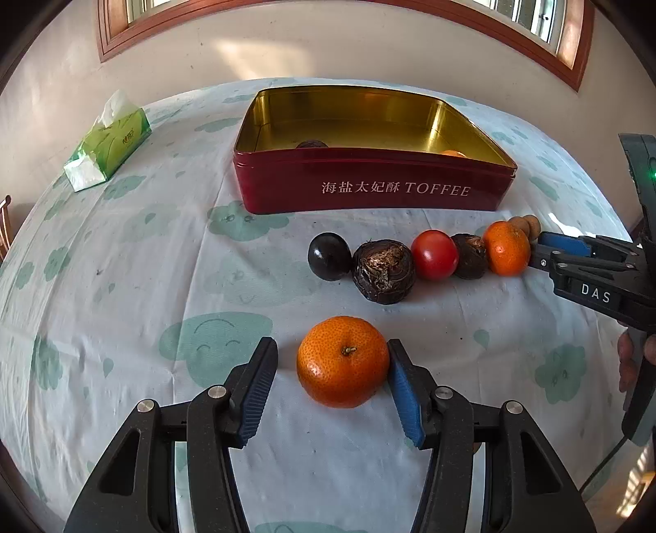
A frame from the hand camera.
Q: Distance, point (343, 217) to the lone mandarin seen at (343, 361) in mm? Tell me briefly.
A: Best guess: 115 millimeters.
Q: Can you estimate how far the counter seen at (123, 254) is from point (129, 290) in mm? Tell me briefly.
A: That's roughly 41 millimeters.
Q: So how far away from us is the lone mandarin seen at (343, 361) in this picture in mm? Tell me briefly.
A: Roughly 94 millimeters from the viewpoint.
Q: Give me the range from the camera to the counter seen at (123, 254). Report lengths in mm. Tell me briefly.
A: I'd estimate 155 millimeters.
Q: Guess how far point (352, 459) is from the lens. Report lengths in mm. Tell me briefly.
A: Its depth is about 97 millimeters.
